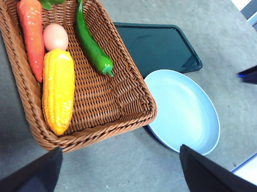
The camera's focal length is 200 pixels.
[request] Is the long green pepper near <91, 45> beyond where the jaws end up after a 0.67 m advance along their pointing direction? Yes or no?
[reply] no
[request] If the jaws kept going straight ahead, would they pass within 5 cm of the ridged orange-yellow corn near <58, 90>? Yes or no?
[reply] no
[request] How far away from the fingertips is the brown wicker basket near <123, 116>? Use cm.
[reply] 22.9 cm
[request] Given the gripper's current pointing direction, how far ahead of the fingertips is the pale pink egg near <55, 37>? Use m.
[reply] 0.246 m
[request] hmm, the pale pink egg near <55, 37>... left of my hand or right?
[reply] left
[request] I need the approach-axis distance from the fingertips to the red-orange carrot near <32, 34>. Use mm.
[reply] 227 mm
